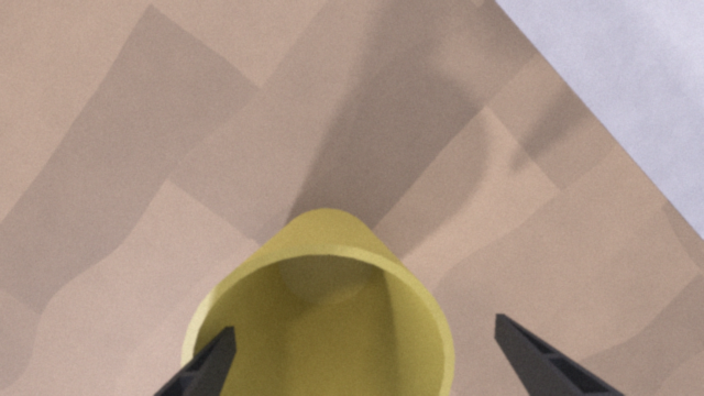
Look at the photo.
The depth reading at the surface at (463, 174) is 18.0 centimetres.
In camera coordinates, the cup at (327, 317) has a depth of 17.8 centimetres.
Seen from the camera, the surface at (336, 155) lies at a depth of 17.5 centimetres.
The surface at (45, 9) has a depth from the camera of 15.4 centimetres.
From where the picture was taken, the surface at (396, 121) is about 17.3 centimetres away.
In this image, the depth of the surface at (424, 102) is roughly 17.1 centimetres.
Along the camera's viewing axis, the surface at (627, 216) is 19.0 centimetres out.
